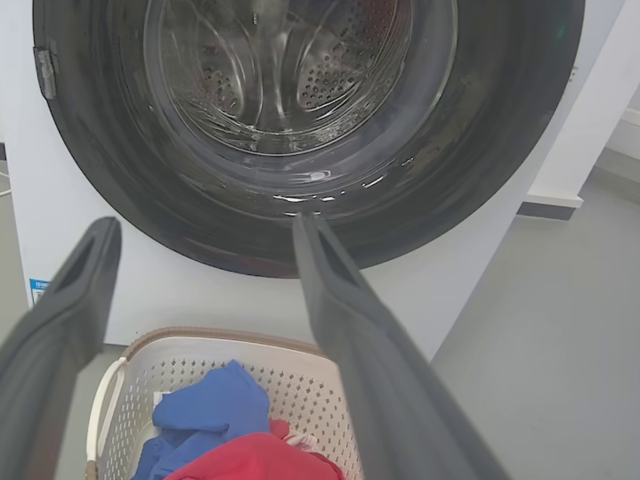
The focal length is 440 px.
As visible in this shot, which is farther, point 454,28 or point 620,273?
point 620,273

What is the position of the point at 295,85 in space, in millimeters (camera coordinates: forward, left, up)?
(486, 27, 175)

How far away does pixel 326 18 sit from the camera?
44.3cm

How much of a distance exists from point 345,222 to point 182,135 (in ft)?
0.676

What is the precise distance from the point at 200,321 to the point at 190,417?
0.151 meters

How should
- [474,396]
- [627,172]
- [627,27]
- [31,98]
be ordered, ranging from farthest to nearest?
[627,172], [627,27], [474,396], [31,98]

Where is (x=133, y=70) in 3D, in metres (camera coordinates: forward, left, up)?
(0.397, 0.183, 0.169)

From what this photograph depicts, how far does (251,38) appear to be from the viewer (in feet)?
1.446

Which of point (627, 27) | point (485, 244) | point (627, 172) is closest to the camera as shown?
point (485, 244)

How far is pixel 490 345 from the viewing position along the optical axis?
894 mm

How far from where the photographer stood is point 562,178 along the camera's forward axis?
4.311 ft

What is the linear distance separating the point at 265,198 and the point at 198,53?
175 mm

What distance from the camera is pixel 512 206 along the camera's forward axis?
1.868 ft

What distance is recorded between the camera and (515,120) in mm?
452

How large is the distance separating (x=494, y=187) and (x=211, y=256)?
1.019 ft

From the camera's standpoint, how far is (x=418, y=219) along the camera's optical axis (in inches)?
19.70

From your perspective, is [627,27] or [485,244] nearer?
[485,244]

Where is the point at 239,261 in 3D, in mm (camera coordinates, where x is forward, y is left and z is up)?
(505, 93, -25)

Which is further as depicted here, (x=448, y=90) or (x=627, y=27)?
(x=627, y=27)

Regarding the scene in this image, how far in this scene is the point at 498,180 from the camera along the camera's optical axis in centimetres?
48.5

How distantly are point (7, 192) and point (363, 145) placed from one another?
2.781 feet

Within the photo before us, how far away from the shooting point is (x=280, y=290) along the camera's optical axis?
1.970 ft

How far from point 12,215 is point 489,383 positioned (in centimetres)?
98.1
